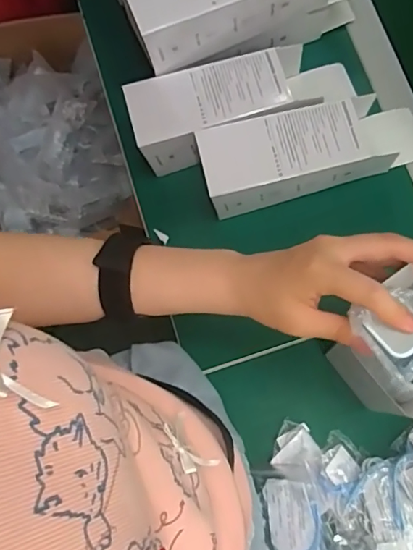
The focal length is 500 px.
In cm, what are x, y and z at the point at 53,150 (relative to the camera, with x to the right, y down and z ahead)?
(-32.6, -27.2, 120.8)

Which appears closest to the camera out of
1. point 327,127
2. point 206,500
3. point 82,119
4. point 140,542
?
point 140,542

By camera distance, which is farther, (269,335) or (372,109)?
(372,109)

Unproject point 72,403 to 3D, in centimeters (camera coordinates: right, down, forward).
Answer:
(-5.3, 5.4, 21.2)

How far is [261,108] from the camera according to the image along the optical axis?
515 millimetres

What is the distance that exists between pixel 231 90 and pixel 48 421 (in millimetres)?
414

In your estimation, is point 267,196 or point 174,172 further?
point 174,172

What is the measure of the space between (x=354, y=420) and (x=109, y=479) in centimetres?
34.2

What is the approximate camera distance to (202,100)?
525 millimetres

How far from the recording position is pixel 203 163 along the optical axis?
51.4cm

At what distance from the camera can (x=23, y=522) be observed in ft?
0.575

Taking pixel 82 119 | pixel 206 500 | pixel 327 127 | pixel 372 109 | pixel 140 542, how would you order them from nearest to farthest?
pixel 140 542 < pixel 206 500 < pixel 327 127 < pixel 372 109 < pixel 82 119

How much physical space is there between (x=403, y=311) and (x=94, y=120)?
3.494ft

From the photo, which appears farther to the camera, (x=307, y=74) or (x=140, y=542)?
(x=307, y=74)

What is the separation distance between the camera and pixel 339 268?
0.966 feet

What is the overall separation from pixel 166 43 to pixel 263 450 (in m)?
0.411

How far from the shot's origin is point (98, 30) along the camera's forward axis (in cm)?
63.1

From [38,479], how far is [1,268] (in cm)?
21.0

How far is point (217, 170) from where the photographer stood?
502mm

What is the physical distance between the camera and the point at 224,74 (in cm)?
52.8

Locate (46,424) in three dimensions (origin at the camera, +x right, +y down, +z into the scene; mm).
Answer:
(-59, 58, 198)

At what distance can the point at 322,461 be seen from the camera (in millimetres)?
444

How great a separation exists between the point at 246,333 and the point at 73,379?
0.312 m
